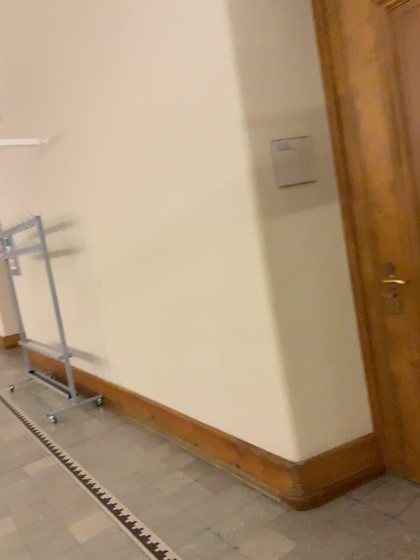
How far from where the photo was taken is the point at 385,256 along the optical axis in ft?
7.07

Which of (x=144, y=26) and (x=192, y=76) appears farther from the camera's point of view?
(x=144, y=26)

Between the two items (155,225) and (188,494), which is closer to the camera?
(188,494)

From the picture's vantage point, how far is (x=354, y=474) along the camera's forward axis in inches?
92.1

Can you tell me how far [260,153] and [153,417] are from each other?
2.18m

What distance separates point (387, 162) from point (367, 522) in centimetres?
159

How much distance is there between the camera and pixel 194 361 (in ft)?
9.38

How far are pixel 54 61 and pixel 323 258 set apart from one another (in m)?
2.80

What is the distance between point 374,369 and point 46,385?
12.3 feet

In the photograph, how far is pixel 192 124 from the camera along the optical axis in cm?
239

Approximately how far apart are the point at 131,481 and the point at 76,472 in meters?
0.46

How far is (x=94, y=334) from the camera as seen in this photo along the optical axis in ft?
14.0

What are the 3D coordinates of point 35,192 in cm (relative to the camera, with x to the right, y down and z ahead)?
(-175, -82, 470)

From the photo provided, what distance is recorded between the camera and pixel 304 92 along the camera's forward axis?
87.0 inches

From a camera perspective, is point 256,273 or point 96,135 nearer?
point 256,273

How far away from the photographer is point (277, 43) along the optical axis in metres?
2.14

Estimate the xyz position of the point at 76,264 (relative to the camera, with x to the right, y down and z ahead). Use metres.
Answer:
(-1.22, -0.08, 4.29)

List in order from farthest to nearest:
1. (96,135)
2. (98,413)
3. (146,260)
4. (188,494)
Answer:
(98,413), (96,135), (146,260), (188,494)

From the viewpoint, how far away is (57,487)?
9.30ft

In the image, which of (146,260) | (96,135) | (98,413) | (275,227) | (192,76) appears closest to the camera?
(275,227)

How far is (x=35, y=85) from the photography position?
4.12 meters

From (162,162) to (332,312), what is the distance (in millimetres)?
1288

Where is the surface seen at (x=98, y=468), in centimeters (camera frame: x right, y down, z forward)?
(-71, 124, 298)
